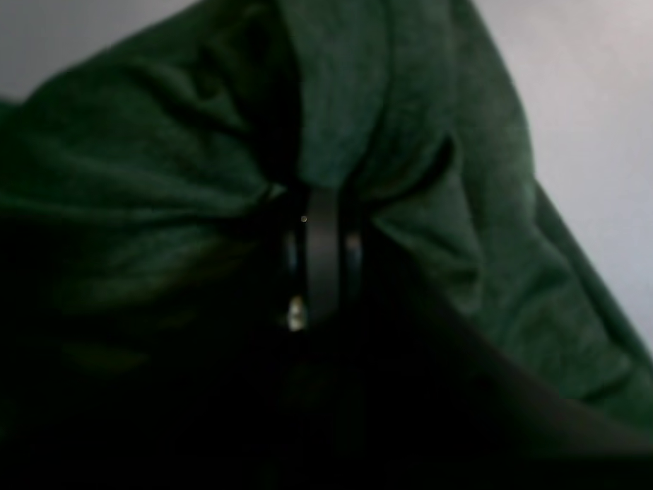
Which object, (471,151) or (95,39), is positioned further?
(95,39)

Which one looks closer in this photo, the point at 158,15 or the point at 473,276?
the point at 473,276

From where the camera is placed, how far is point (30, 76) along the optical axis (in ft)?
0.513

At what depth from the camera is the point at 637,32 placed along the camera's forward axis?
0.100 metres

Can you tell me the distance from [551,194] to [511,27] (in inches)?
1.89

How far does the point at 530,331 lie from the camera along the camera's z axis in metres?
0.100

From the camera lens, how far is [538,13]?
106 millimetres

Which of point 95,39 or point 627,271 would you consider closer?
point 627,271

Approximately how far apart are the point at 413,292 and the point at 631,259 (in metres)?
0.067

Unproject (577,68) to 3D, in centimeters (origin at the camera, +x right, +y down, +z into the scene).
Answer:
(6.8, -4.8, 10.3)

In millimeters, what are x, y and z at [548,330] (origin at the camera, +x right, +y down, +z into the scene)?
(58, 22, 100)

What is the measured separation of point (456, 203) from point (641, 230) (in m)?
0.048

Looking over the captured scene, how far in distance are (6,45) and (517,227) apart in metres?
0.205

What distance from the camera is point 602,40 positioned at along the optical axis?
0.333ft

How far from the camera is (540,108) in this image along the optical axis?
0.344ft

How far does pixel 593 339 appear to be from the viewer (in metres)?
0.099

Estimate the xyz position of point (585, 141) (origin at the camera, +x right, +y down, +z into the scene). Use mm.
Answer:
(70, -28, 102)

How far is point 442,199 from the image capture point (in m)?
0.102

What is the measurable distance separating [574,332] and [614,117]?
0.058 meters

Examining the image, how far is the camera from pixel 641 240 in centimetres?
9.9
